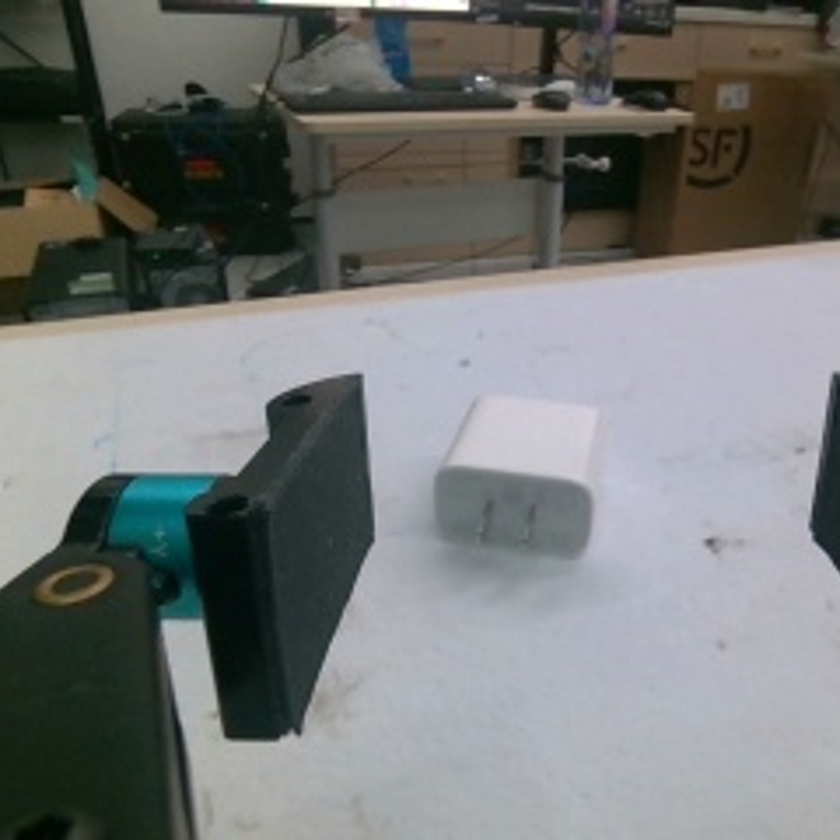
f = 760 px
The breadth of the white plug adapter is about 0.044m.
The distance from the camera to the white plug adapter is 0.220m.
